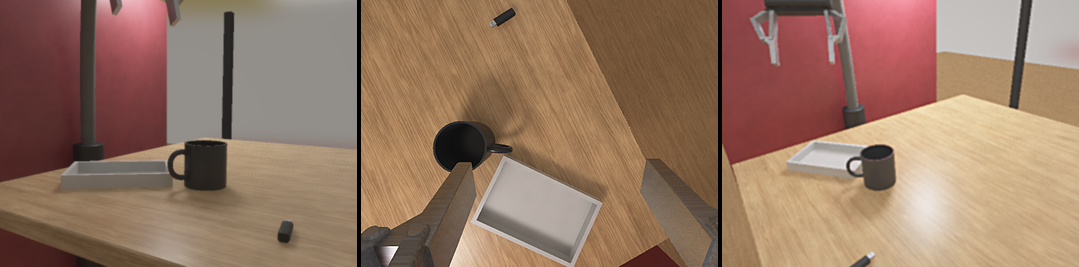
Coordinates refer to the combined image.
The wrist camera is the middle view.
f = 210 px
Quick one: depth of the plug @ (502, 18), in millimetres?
384 millimetres.

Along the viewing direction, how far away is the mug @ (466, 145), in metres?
0.401 metres.

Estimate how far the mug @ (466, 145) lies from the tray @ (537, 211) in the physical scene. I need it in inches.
7.2 inches.

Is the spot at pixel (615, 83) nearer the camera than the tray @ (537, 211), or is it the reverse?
The tray @ (537, 211).

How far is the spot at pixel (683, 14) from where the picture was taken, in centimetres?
110.6 centimetres.

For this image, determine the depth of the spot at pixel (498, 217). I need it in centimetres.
41.2 centimetres.

